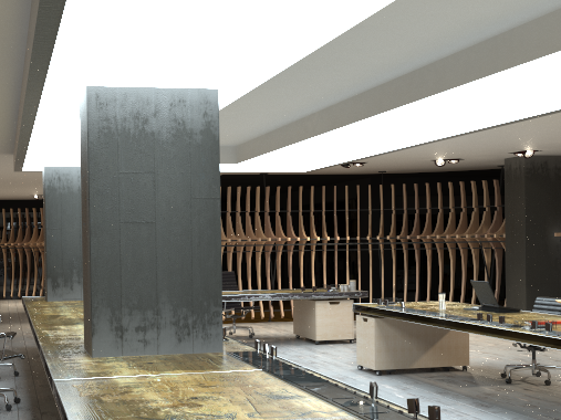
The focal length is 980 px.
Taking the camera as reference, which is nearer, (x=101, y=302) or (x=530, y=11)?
(x=530, y=11)

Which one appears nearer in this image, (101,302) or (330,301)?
(101,302)

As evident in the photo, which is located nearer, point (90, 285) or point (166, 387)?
point (166, 387)

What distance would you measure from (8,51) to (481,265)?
18343 millimetres

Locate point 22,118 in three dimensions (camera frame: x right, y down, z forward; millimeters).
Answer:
(-2122, -749, 8043)

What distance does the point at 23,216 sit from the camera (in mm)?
29172

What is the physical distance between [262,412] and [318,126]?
5785 mm

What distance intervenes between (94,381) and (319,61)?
2967 millimetres

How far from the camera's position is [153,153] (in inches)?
258

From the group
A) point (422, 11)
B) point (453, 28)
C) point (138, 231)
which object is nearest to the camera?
point (422, 11)

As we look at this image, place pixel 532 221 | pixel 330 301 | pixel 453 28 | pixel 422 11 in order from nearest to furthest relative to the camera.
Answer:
1. pixel 422 11
2. pixel 453 28
3. pixel 330 301
4. pixel 532 221

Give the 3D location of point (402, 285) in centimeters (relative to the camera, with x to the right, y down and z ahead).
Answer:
(282, 177, 2287)

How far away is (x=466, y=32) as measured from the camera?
6.19 metres

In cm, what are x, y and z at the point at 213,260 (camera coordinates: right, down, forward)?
(-46, 34, 664)

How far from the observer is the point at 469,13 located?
5685 mm

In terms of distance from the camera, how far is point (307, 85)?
8.14 m

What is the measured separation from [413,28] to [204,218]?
6.08ft

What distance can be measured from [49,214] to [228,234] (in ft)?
18.3

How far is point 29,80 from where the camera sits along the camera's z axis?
6178mm

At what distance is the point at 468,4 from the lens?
5470mm

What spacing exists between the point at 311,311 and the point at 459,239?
450 centimetres

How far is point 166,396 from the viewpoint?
4.74 meters

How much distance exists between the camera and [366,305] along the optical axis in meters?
11.1
